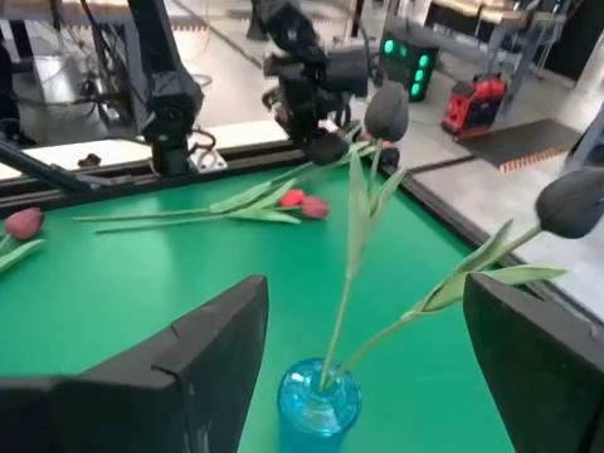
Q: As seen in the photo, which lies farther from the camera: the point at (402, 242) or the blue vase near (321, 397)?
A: The point at (402, 242) is the farther one.
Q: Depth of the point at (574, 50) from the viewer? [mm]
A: Maybe 4292 millimetres.
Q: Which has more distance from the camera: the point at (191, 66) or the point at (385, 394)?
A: The point at (191, 66) sits farther back.
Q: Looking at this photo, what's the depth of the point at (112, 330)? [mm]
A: It's about 462 millimetres away.
